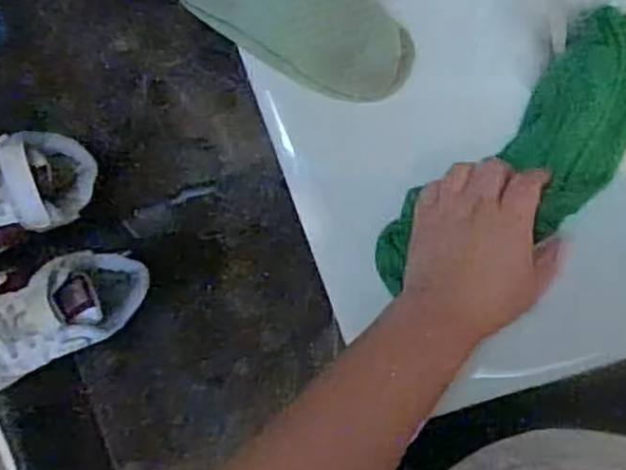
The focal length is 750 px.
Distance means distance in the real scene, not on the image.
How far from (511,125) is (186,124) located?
323 millimetres

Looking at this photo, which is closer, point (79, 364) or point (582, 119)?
point (582, 119)

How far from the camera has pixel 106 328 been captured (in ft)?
2.162

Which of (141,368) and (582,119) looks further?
(141,368)

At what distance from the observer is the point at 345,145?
1.897 ft

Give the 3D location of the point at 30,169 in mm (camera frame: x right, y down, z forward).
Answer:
(-220, -56, 639)

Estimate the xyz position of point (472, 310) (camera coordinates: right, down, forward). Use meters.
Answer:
(0.110, 0.050, 0.499)

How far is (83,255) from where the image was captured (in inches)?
26.28

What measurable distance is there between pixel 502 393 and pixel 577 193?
0.535 ft

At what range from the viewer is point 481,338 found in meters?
0.501

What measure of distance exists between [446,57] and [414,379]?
257mm

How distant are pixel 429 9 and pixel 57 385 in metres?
0.467

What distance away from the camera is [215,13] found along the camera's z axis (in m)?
0.538

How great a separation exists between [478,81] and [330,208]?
0.160 m

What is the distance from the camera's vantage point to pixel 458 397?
487 mm

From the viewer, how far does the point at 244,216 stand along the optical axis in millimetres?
785

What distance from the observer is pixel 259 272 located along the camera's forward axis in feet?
2.624

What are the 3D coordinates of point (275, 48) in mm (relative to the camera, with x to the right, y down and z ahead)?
(-25, -139, 552)

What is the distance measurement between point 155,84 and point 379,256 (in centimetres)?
30.4

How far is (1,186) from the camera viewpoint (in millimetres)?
637
